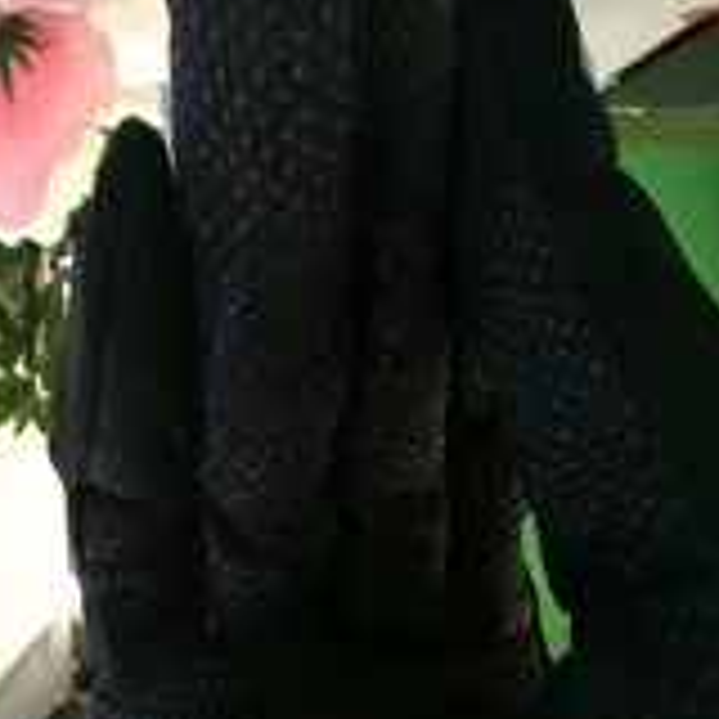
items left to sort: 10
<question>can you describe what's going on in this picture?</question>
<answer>a dark, dotted fabric thing that looks like a glove fills most of the view, with long finger-like parts. behind it there's a pink flower and some leaves on the left, and a green area on the right. the left side is quite bright and the picture is a bit blurry.</answer>
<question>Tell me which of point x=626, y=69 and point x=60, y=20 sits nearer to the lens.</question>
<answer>Point x=60, y=20.</answer>
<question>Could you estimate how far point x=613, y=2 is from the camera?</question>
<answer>0.144 meters.</answer>
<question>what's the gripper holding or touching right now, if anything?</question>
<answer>can't tell, dark dotted fabric blocks the view</answer>
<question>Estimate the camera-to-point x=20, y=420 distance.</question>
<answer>2.762 meters.</answer>
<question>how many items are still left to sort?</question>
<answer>10 items</answer>
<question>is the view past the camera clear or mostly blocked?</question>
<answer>mostly blocked</answer>
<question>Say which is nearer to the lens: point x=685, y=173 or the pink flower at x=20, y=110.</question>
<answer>The pink flower at x=20, y=110.</answer>
